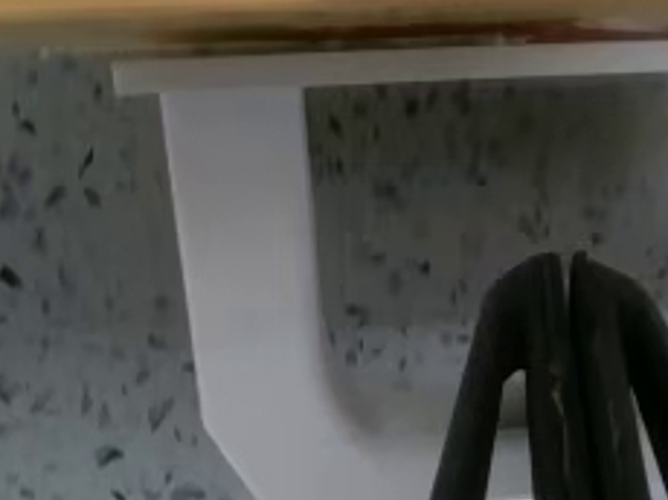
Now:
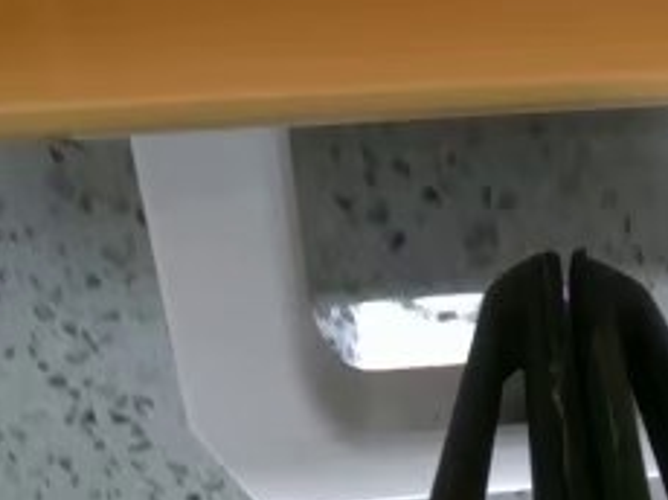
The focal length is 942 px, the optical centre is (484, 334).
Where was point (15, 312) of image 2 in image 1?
out of view
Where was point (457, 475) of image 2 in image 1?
on the gripper
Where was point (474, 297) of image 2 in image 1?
out of view
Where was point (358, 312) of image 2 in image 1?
out of view
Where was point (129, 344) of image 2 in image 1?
out of view
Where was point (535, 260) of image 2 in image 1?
on the gripper
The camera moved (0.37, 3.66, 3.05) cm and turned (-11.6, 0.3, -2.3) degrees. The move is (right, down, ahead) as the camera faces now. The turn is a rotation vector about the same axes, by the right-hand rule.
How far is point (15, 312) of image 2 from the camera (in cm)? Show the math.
In image 1: out of view, so can't triangulate
Estimated depth ≈ 14.1 cm
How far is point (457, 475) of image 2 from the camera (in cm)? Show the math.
In image 1: it moves with the camera, so can't triangulate
Estimated depth ≈ 8.4 cm
